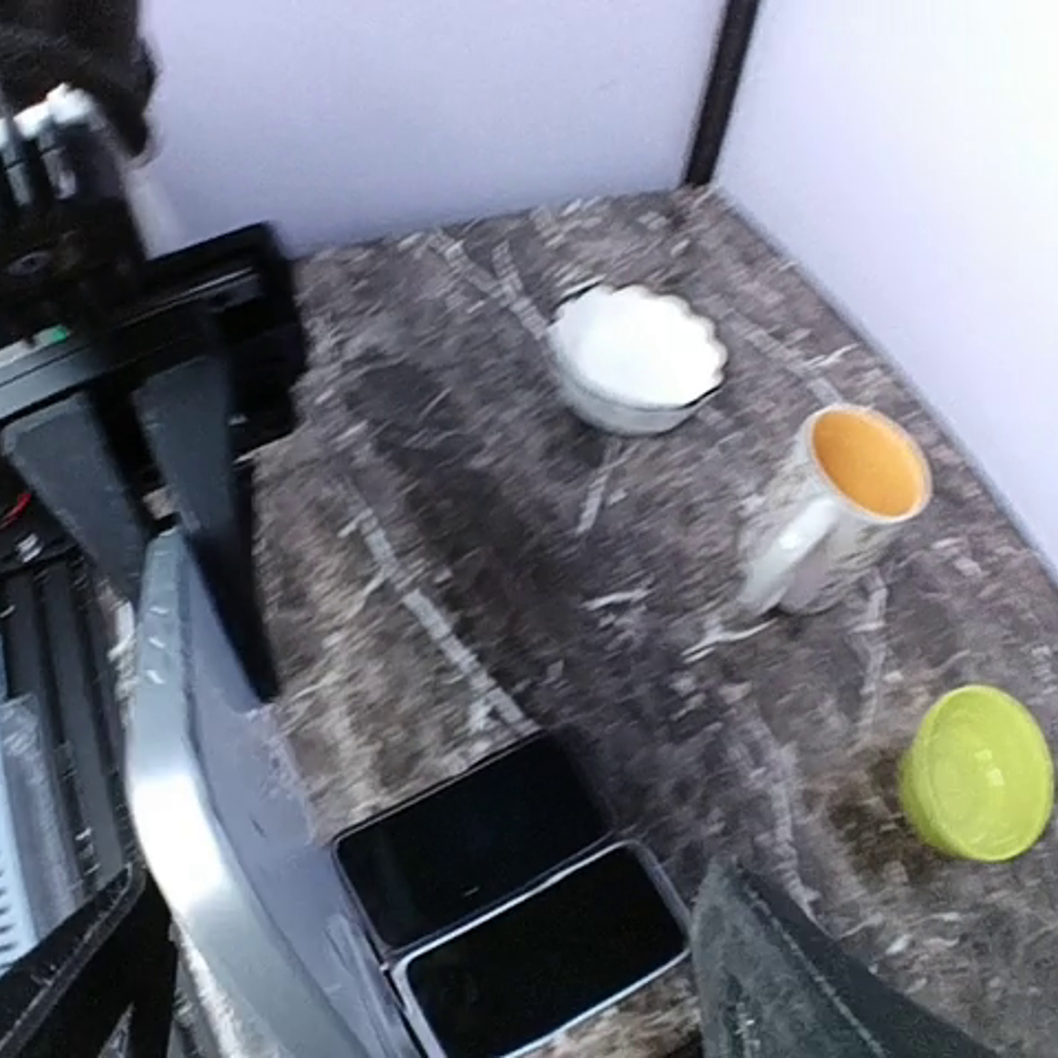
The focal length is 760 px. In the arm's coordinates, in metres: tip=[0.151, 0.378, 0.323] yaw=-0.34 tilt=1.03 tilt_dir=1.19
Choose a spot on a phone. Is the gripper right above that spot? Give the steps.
Phone: pixel (594, 935)
Where the gripper would land: (403, 956)
Gap right in the picture ≈ 0.100 m
Gap up in the picture ≈ 0.008 m
Picture right, in the arm's axes = (cos(yaw), sin(yaw)) = (cos(-0.34), sin(-0.34)) = (0.943, -0.333)
Picture up, in the arm's axes = (-sin(yaw), cos(yaw)) = (0.333, 0.943)
Move = gap right · picture right + gap up · picture up = 0.100 · (0.943, -0.333) + 0.008 · (0.333, 0.943) = (0.097, -0.026) m
Goal = tip + move = (0.151, 0.378) + (0.097, -0.026) = (0.248, 0.352) m
Distance to move = √(0.097² + (-0.026)²) = 0.100 m
Lined up (within 0.02 m)? 0.100 ≥ 0.02, so no
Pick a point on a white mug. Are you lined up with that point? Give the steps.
White mug: pixel (790, 538)
Where the gripper would land: (403, 956)
Gap right in the picture ≈ 0.210 m
Gap up in the picture ≈ 0.202 m
Picture right, in the arm's axes = (cos(yaw), sin(yaw)) = (cos(-0.34), sin(-0.34)) = (0.943, -0.333)
Picture up, in the arm's axes = (-sin(yaw), cos(yaw)) = (0.333, 0.943)
Move = gap right · picture right + gap up · picture up = 0.210 · (0.943, -0.333) + 0.202 · (0.333, 0.943) = (0.265, 0.121) m
Goal = tip + move = (0.151, 0.378) + (0.265, 0.121) = (0.416, 0.499) m
Distance to move = √(0.265² + 0.121²) = 0.291 m
Lined up (within 0.02 m)? 0.291 ≥ 0.02, so no
